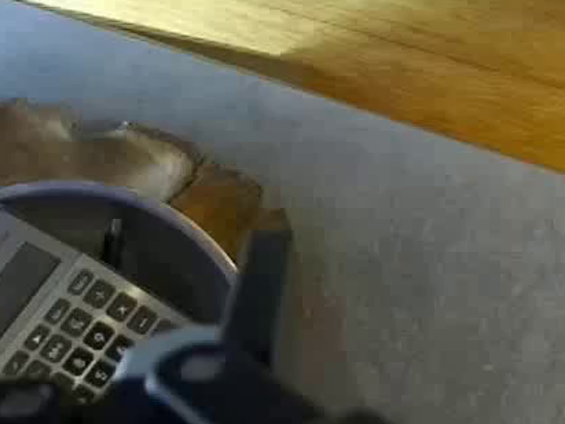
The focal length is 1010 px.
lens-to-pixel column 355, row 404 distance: 60.1 cm
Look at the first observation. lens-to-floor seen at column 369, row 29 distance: 132.3 cm
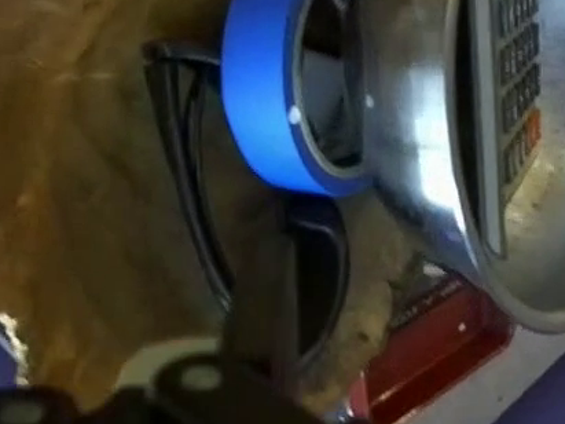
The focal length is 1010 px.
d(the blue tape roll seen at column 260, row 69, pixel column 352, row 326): 12.3 cm
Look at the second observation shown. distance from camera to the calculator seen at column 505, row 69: 30.6 cm
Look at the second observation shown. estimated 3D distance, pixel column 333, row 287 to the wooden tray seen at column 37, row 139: 11.8 cm
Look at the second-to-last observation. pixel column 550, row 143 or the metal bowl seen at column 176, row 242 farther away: pixel column 550, row 143
